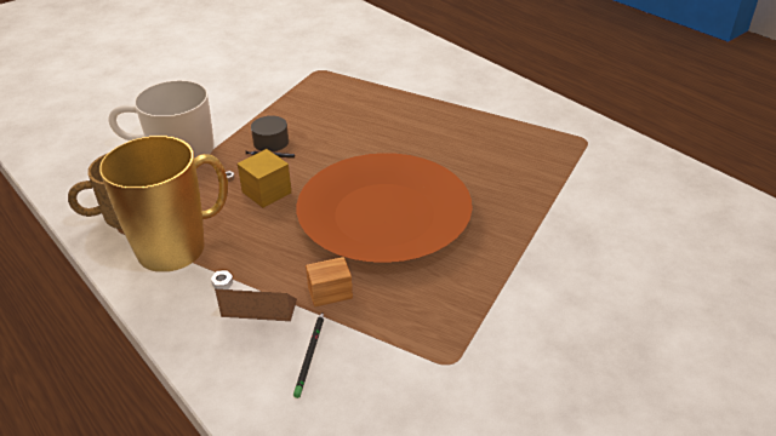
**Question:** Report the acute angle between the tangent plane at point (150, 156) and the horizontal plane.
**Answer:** 88°

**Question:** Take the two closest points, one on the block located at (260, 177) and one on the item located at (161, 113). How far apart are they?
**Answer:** 9.3 centimetres

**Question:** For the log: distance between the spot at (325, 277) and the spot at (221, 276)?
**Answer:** 12.3 centimetres

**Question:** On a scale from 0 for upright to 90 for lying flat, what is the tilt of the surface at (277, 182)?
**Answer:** 0°

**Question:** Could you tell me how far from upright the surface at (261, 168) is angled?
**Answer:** 89°

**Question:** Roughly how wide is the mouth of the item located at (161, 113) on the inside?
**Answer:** 8.8 centimetres

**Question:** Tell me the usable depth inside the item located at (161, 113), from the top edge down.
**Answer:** 7.1 centimetres

